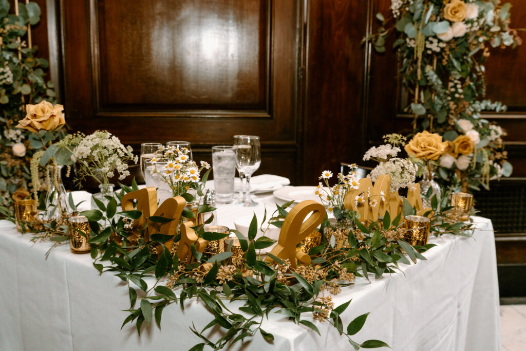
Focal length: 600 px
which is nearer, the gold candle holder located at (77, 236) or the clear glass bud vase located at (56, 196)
Between the gold candle holder located at (77, 236) and the clear glass bud vase located at (56, 196), the one more in the foreground is the gold candle holder.
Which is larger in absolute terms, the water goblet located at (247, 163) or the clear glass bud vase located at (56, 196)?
Physically, out of the clear glass bud vase located at (56, 196) and the water goblet located at (247, 163), the larger is the water goblet.
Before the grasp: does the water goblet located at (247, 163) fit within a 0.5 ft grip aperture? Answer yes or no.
yes
